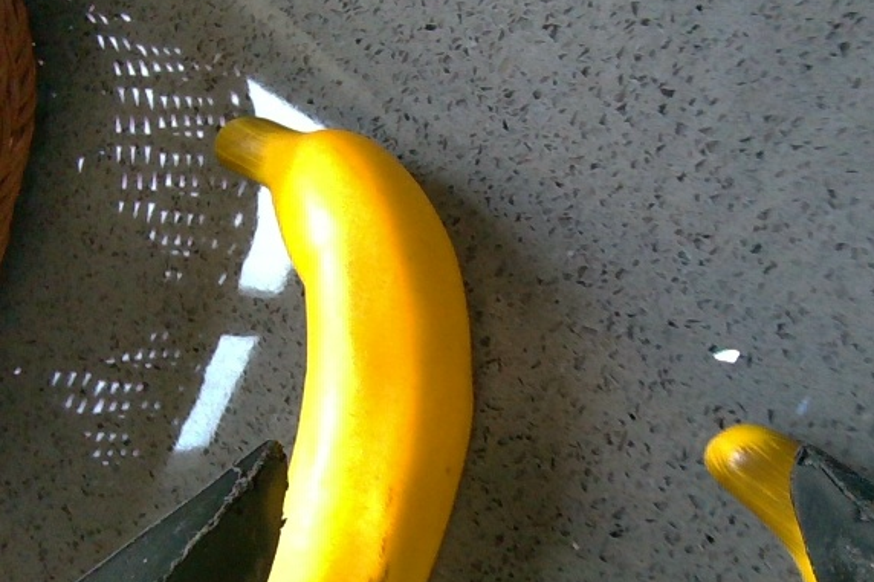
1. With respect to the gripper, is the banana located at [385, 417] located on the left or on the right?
left
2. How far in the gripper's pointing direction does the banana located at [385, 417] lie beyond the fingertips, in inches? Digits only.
0.9
